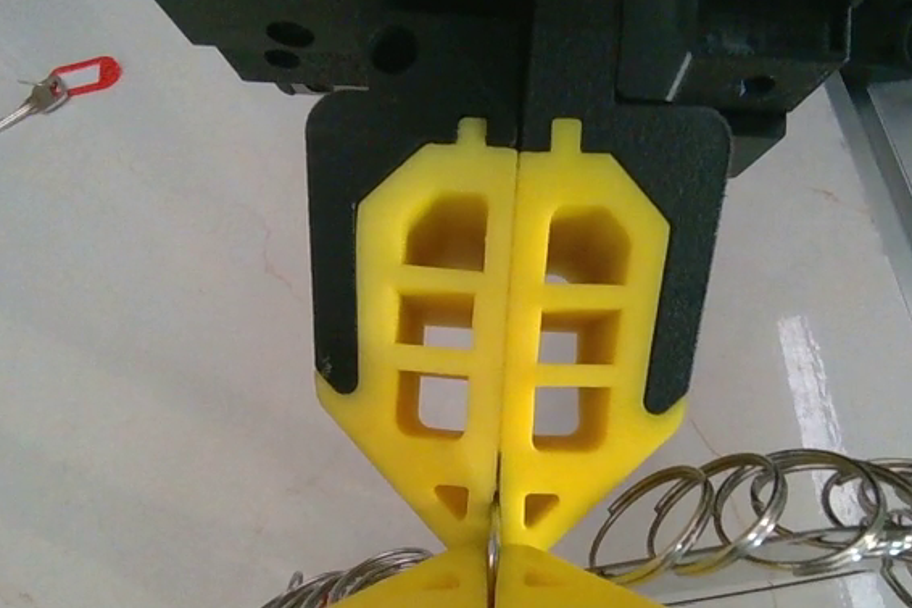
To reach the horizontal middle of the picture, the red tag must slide right.
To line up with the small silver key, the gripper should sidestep left.
